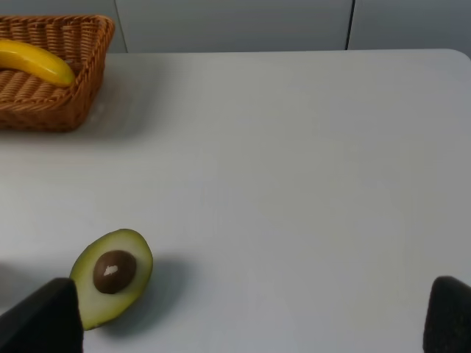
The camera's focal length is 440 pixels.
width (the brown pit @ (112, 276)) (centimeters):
3.5
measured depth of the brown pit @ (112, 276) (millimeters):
377
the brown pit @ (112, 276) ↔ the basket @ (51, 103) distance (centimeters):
23.0
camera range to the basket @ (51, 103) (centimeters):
49.9
